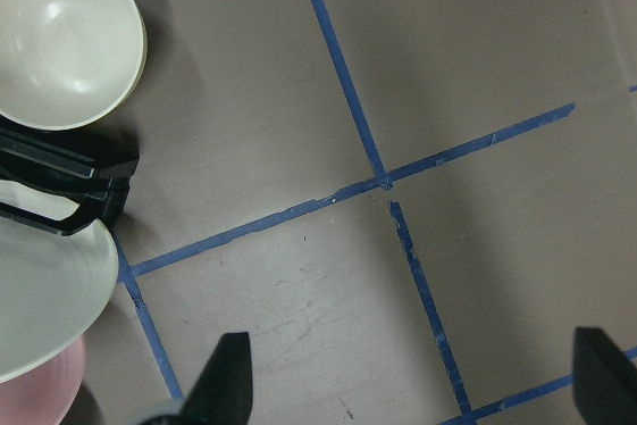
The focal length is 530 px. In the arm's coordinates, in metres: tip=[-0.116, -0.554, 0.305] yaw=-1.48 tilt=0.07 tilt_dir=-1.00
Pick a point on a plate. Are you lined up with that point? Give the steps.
Plate: pixel (57, 277)
Where the gripper would land: (360, 192)
Error right in the image ~ -0.233 m
Error up in the image ~ -0.051 m
Image right, in the arm's axes = (cos(yaw), sin(yaw)) = (cos(-1.48), sin(-1.48)) = (0.091, -0.996)
Image up, in the arm's axes = (-sin(yaw), cos(yaw)) = (0.996, 0.091)
Move = error right * image right + error up * image up = -0.233 * (0.091, -0.996) + (-0.051) * (0.996, 0.091) = (-0.072, 0.227) m
Goal = tip + move = (-0.116, -0.554) + (-0.072, 0.227) = (-0.188, -0.327) m
Length of the move = sqrt((-0.072)**2 + 0.227**2) = 0.238 m
Lined up (within 0.02 m)? 0.238 >= 0.02, so no
